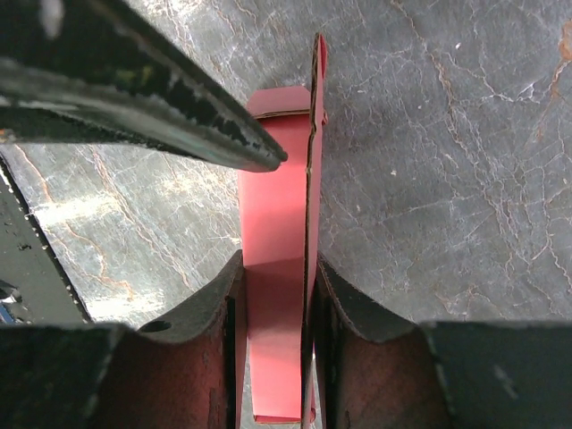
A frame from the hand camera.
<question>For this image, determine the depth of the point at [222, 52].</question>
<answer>0.166 m.</answer>
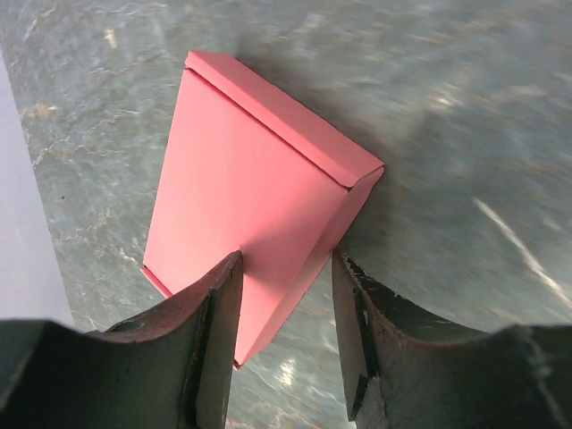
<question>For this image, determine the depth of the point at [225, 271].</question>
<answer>0.119 m.</answer>
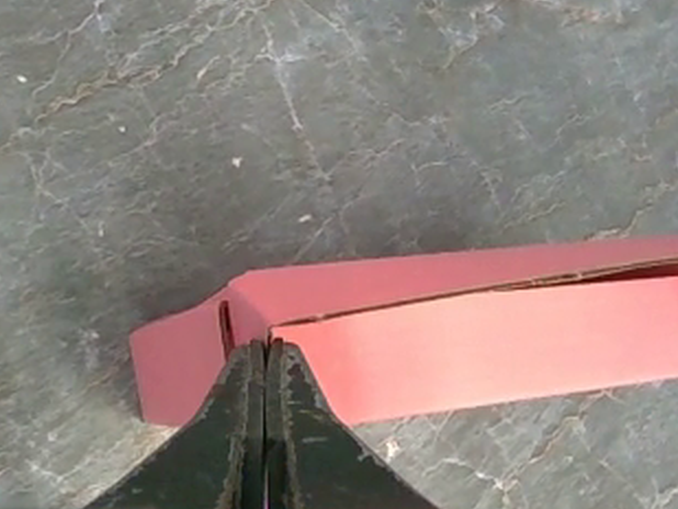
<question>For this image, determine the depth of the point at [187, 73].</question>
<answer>0.243 m.</answer>
